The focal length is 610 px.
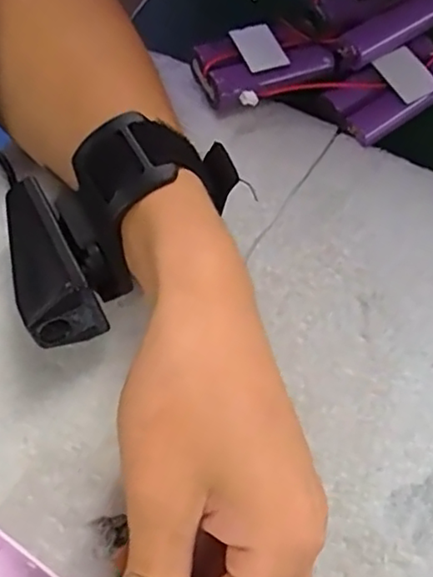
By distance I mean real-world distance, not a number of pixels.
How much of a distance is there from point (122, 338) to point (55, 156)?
81 mm

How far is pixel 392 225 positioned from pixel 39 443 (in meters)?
0.18

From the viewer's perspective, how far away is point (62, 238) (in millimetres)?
238

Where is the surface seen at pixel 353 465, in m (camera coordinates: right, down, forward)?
(0.055, 0.071, 0.240)

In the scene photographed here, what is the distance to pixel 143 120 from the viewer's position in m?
0.23

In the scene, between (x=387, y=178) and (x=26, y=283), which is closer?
(x=26, y=283)

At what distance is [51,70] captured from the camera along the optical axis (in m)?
0.25

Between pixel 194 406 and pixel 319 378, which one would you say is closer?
pixel 194 406

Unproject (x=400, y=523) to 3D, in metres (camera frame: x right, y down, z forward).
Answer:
(0.072, 0.092, 0.231)

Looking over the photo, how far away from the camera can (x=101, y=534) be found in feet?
0.79

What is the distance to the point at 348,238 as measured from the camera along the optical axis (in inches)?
10.84

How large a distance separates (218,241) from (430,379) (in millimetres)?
111

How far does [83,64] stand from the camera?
25.1 centimetres

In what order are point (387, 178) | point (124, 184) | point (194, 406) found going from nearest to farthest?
point (194, 406) → point (124, 184) → point (387, 178)

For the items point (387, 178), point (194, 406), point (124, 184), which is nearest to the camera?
point (194, 406)

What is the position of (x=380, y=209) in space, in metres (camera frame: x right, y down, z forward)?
(0.077, -0.037, 0.283)

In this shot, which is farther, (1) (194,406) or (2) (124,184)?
(2) (124,184)

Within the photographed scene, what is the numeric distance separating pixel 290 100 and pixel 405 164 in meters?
0.07

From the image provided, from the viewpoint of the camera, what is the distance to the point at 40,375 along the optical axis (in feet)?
0.85

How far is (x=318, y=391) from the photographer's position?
0.825 ft

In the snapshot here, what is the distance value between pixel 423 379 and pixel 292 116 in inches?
5.69

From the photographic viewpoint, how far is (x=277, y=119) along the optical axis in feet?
1.00

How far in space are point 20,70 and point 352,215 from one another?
0.16m
